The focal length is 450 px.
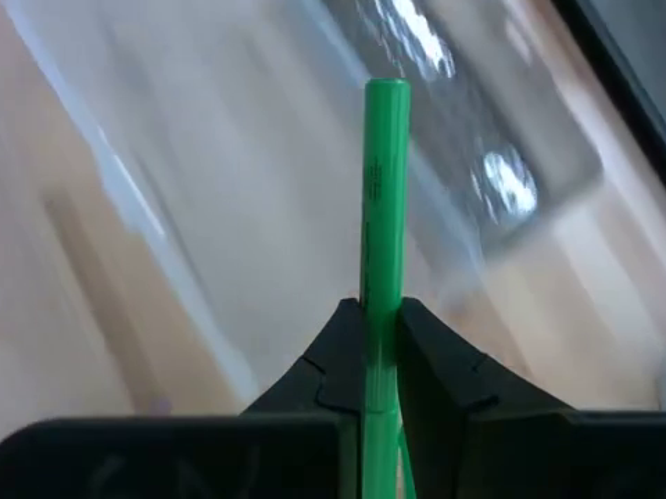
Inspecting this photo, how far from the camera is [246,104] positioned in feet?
0.811

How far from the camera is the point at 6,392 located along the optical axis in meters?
0.176

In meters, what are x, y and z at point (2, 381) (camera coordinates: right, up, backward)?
(-0.128, -0.051, -0.176)

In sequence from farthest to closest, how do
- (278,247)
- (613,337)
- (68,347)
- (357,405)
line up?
(613,337) > (278,247) > (68,347) > (357,405)

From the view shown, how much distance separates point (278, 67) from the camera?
26.0 centimetres

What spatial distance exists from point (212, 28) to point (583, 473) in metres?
0.271

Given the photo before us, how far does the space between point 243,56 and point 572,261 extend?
9.74 inches

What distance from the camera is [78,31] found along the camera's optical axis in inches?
8.82

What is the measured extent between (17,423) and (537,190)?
0.310 m

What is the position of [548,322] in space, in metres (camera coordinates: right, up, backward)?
(0.136, -0.046, -0.280)

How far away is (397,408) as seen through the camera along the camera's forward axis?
99mm

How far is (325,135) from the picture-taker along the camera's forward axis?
0.261 metres

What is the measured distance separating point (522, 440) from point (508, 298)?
0.805ft

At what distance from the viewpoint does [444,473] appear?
6.7cm

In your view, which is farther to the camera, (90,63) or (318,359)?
(90,63)

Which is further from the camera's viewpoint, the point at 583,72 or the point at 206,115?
the point at 583,72

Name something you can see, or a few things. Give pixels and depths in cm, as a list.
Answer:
- green pen (385, 208): 9.5 cm

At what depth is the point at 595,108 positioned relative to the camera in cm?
35.5
